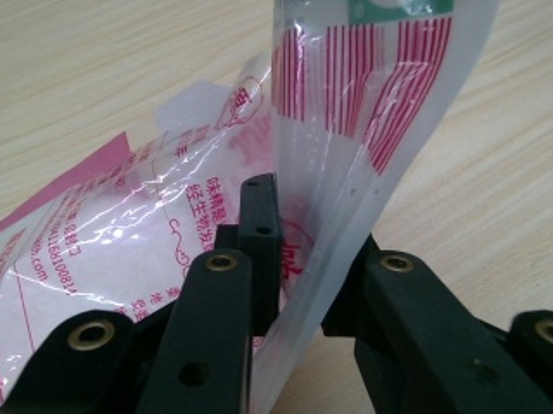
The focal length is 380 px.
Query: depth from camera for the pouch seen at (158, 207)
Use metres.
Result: Looks like 0.142 m.
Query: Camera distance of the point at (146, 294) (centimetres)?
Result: Roughly 13.3 cm from the viewpoint.
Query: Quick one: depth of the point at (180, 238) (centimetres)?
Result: 14.2 cm.
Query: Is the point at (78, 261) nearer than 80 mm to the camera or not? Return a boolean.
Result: false
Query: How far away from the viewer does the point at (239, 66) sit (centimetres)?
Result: 21.8 cm from the camera.
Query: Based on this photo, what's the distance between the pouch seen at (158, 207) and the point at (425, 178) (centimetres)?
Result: Just about 11.0 cm.
